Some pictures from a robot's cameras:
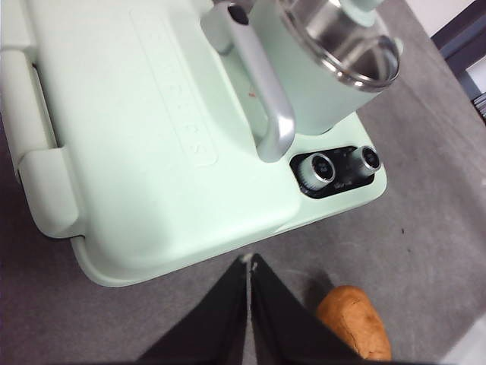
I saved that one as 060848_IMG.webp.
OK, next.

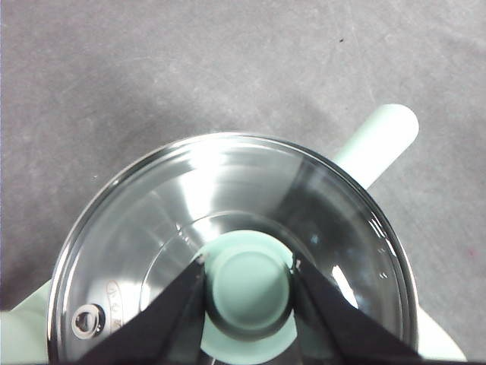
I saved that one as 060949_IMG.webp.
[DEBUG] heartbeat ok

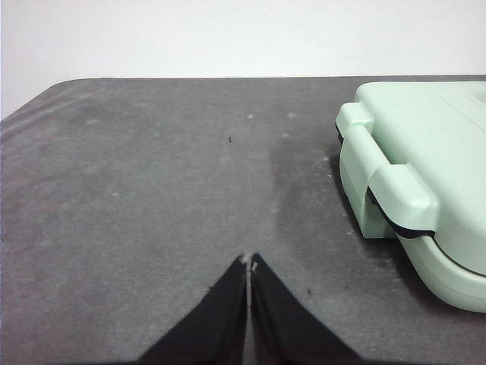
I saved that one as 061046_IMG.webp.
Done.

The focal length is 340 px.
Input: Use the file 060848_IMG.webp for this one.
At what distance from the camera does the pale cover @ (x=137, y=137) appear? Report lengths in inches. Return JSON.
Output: {"result_in": 9.1}
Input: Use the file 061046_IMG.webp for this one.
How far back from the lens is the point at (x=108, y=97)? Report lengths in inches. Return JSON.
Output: {"result_in": 23.3}
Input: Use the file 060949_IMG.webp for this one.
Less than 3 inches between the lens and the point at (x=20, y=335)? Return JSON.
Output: {"result": false}
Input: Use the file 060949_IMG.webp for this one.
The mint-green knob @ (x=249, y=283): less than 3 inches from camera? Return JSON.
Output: {"result": false}
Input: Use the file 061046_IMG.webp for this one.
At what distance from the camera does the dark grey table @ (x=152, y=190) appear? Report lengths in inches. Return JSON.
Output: {"result_in": 14.1}
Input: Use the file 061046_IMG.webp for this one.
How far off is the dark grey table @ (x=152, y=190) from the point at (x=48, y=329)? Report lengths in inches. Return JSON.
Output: {"result_in": 6.3}
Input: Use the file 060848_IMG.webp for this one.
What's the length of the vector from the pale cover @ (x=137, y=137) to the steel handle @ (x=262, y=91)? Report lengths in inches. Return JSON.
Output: {"result_in": 3.9}
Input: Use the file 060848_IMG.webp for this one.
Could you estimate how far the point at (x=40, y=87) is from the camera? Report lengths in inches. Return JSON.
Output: {"result_in": 9.1}
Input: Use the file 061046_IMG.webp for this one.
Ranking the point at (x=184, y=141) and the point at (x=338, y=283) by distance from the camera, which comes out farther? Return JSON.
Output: {"result": "point at (x=184, y=141)"}
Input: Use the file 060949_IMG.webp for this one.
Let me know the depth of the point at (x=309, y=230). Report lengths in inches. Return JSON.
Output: {"result_in": 7.2}
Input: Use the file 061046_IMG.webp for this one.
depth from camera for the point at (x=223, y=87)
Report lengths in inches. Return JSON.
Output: {"result_in": 24.9}
